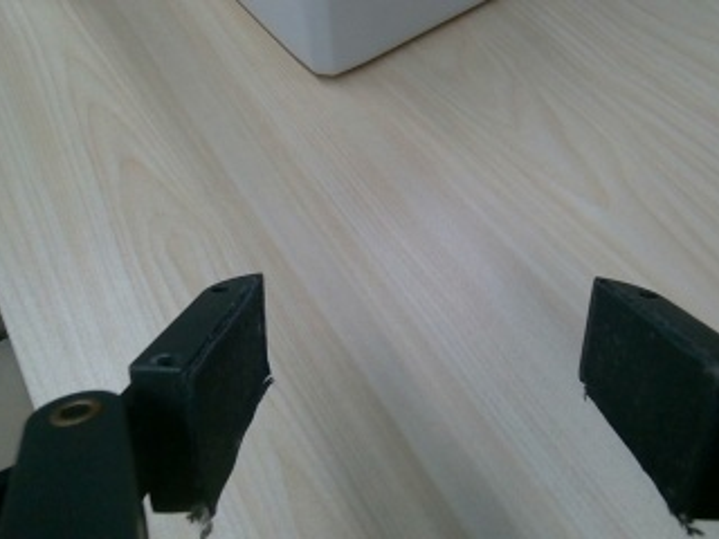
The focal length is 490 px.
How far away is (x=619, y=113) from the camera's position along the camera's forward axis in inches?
9.36

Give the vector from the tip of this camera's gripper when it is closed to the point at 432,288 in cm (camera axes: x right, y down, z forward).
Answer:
(1.7, 0.1, 8.7)

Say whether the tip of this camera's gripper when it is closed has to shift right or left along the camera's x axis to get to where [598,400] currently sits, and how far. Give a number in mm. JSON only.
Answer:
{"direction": "right", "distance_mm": 34}

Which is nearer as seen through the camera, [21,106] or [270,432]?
[270,432]

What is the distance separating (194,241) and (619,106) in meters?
0.215

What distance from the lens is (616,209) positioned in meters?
0.212

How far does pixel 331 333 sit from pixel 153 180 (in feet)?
0.369

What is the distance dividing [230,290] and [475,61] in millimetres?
217

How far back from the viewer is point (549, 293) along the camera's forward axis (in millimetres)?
196

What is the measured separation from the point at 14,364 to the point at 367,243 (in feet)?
0.808

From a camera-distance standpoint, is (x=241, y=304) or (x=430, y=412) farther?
(x=430, y=412)

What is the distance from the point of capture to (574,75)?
250 mm

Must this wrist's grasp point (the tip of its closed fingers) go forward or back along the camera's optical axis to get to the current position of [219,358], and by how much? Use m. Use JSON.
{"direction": "back", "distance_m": 0.035}

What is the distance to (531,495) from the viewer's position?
16.4 centimetres

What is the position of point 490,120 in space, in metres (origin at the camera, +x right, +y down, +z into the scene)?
(0.065, -0.073, 0.237)

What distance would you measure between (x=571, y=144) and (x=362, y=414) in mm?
159

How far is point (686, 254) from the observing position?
0.202m

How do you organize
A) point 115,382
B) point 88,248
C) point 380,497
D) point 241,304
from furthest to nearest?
point 88,248
point 115,382
point 380,497
point 241,304

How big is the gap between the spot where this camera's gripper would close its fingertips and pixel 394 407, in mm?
80

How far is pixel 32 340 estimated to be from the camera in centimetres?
19.7

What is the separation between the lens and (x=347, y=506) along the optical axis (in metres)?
0.165

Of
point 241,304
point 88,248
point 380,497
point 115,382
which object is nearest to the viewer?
point 241,304

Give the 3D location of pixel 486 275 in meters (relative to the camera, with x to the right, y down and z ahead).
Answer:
(0.053, 0.002, 0.201)

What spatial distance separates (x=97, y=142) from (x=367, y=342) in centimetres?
16.5

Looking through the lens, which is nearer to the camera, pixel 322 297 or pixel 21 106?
pixel 322 297

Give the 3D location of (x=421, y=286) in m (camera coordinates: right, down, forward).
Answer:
(0.025, 0.007, 0.199)

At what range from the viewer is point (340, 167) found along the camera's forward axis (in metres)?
0.228
